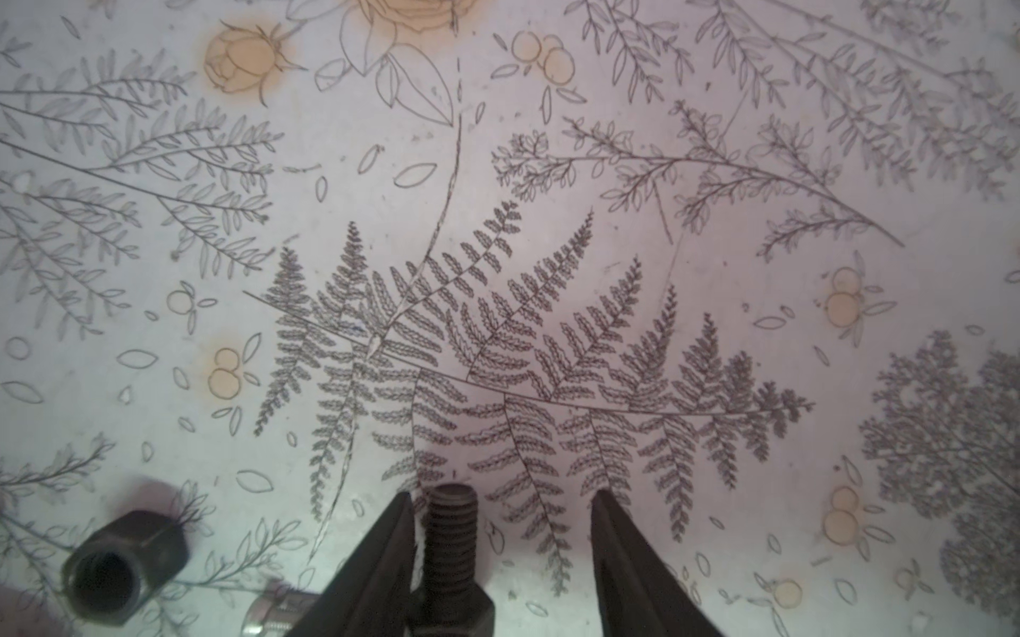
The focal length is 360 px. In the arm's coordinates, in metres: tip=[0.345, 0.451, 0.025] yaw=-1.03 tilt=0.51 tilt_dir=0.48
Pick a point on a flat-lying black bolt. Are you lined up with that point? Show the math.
Flat-lying black bolt: at (455, 609)
Where the gripper would land: (505, 500)
Offset right in the image: about -0.014 m
Offset up in the image: about -0.019 m
Image right, in the arm's axes = (cos(yaw), sin(yaw)) = (cos(-1.03), sin(-1.03)) = (0.515, -0.857)
Image up, in the arm's axes = (-sin(yaw), cos(yaw)) = (0.857, 0.515)
Move = offset right * image right + offset up * image up = -0.014 * (0.515, -0.857) + (-0.019) * (0.857, 0.515) = (-0.023, 0.002) m
New position = tip + move = (0.345, 0.451) + (-0.023, 0.002) = (0.322, 0.453) m
Distance to move = sqrt((-0.023)^2 + 0.002^2) = 0.023 m
Lined up (within 0.02 m)? 0.023 >= 0.02, so no
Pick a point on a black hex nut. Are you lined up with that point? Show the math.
Black hex nut: at (129, 558)
Where the gripper would land: (505, 500)
Offset right in the image: about -0.095 m
Offset up in the image: about -0.008 m
Image right, in the arm's axes = (cos(yaw), sin(yaw)) = (cos(-1.03), sin(-1.03)) = (0.515, -0.857)
Image up, in the arm's axes = (-sin(yaw), cos(yaw)) = (0.857, 0.515)
Move = offset right * image right + offset up * image up = -0.095 * (0.515, -0.857) + (-0.008) * (0.857, 0.515) = (-0.056, 0.077) m
New position = tip + move = (0.345, 0.451) + (-0.056, 0.077) = (0.289, 0.528) m
Distance to move = sqrt((-0.056)^2 + 0.077^2) = 0.095 m
Lined up (within 0.02 m)? 0.095 >= 0.02, so no
